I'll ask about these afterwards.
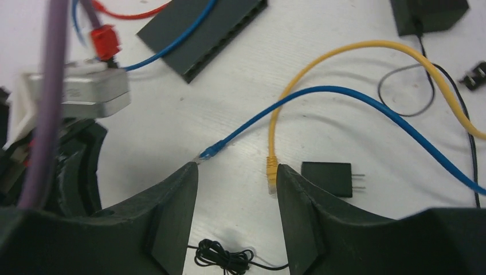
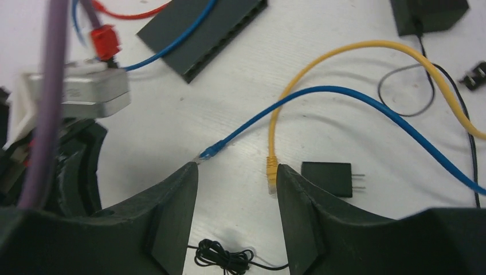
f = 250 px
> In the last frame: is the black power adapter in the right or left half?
right
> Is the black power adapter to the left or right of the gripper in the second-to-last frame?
right
